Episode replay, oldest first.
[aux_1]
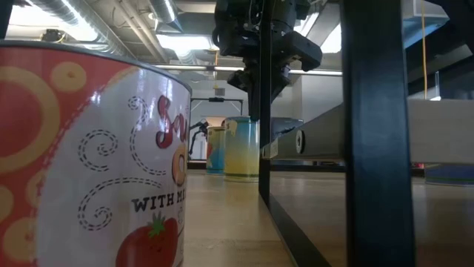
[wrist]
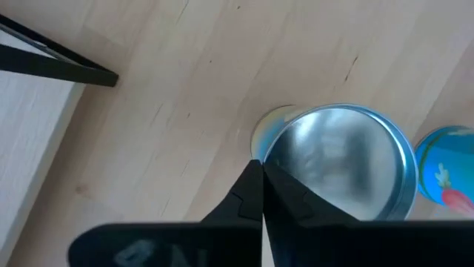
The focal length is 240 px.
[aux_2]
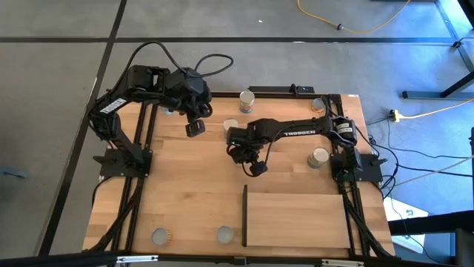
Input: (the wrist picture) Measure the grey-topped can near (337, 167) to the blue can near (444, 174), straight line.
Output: The distance is about 10.3 centimeters.
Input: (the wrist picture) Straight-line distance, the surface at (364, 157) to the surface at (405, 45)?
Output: I get 12.2 centimeters.
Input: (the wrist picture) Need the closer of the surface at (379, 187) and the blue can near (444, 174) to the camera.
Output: That would be the surface at (379, 187).
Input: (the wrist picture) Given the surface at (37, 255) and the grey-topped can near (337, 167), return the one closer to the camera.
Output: the grey-topped can near (337, 167)
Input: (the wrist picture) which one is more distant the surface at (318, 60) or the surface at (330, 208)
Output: The surface at (318, 60) is further.
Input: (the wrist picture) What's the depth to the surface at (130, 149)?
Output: Roughly 20.1 centimeters from the viewpoint.
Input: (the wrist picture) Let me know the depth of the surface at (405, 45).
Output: The depth is 18.7 centimeters.
